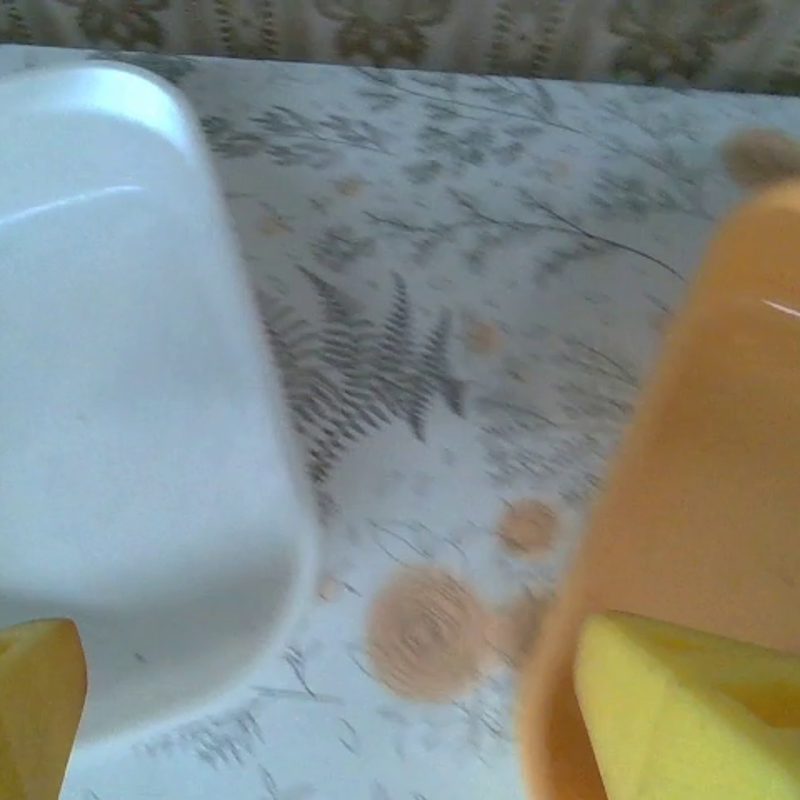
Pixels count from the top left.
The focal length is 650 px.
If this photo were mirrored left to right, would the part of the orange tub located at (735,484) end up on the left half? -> yes
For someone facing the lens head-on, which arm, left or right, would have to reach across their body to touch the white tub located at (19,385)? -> left
